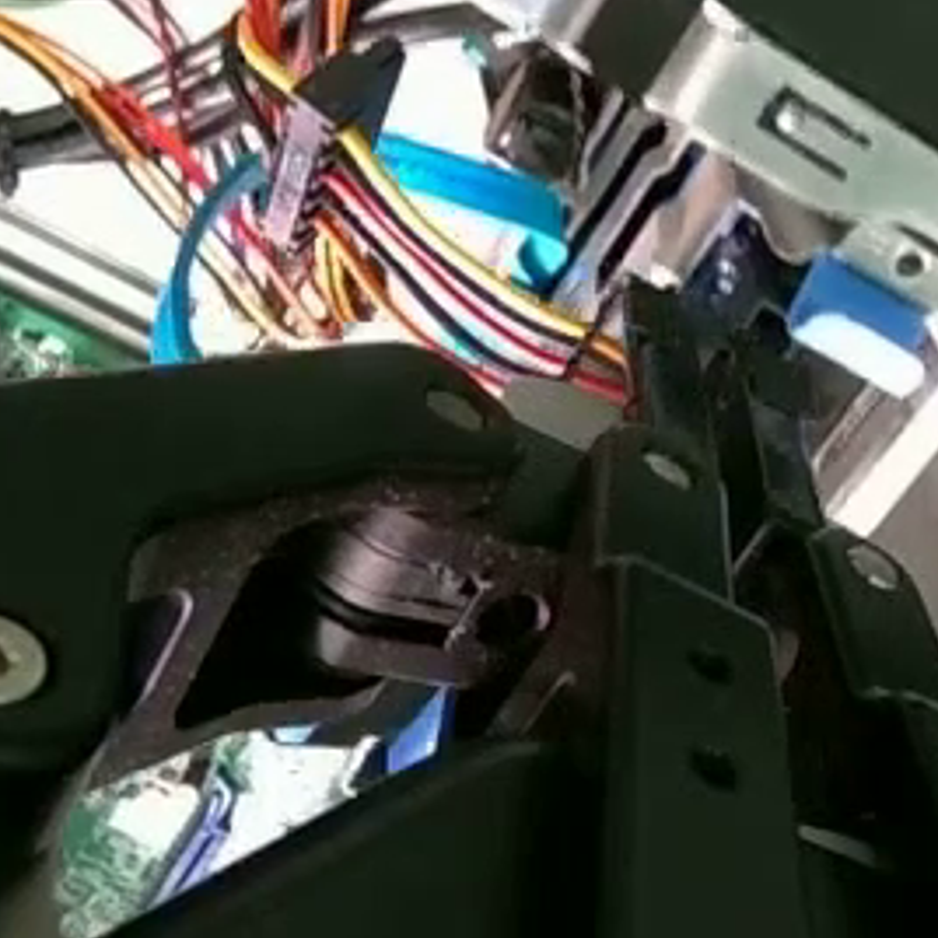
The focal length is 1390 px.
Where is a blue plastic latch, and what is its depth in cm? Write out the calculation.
Location: (845, 316)
Endpoints: (798, 288), (919, 358)
Span in the image = √((919 - 798)² + (358 - 288)²) = 140 px
Actual span ≈ 1.7 cm
Depth = focal length · actual span / span in the image = 1390 · 1.7 / 140 = 16.9 cm
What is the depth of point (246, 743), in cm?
38.0
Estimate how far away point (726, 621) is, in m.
0.098
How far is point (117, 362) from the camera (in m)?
0.320
